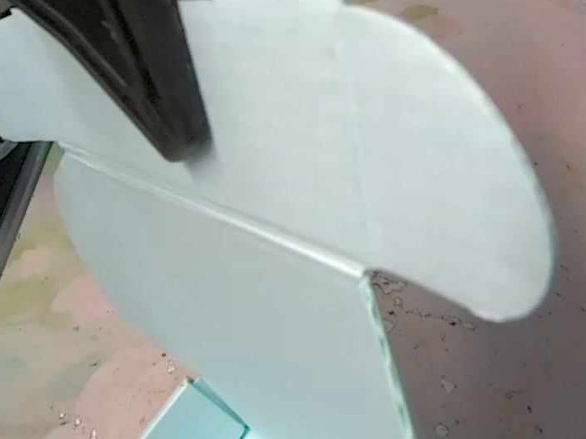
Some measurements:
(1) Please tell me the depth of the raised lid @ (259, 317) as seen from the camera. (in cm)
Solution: 13.6 cm
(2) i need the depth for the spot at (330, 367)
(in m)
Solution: 0.119 m
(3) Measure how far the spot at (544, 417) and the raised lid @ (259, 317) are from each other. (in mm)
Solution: 235 mm
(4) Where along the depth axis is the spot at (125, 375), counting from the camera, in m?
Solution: 0.345 m
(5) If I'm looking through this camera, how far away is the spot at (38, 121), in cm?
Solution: 19.3 cm
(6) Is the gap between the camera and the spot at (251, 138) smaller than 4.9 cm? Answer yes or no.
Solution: no
